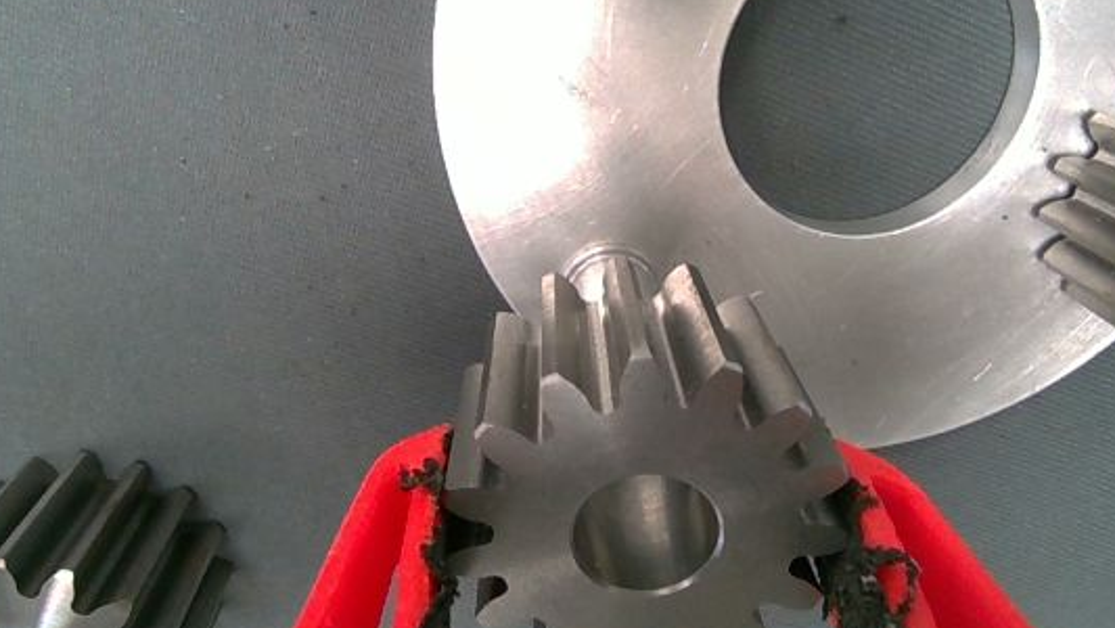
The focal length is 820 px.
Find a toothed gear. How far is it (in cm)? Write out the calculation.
Location: (647, 461)
Edges: (450, 468), (844, 468)
Size in pixels = 844 - 450 = 394 px
Physical size ≈ 3.9 cm
Distance = focal length * physical size / size in pixels = 820 * 3.9 / 394 = 8.1 cm
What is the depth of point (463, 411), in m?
0.089
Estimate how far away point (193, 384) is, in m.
0.151
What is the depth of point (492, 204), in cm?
13.3
